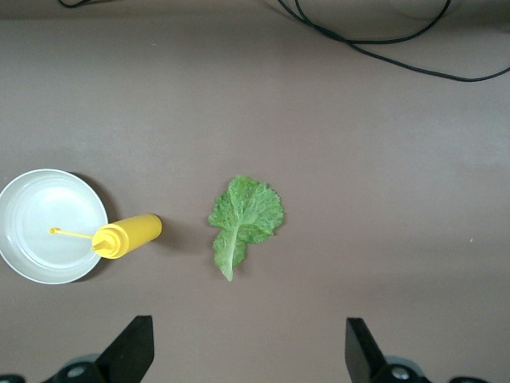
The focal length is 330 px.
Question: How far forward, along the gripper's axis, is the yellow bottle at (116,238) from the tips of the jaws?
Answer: 26.5 cm.

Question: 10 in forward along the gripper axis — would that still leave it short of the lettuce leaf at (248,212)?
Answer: Yes.

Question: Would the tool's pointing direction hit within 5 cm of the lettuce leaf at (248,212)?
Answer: Yes.

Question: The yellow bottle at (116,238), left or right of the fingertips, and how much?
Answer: Left 19.3 cm.

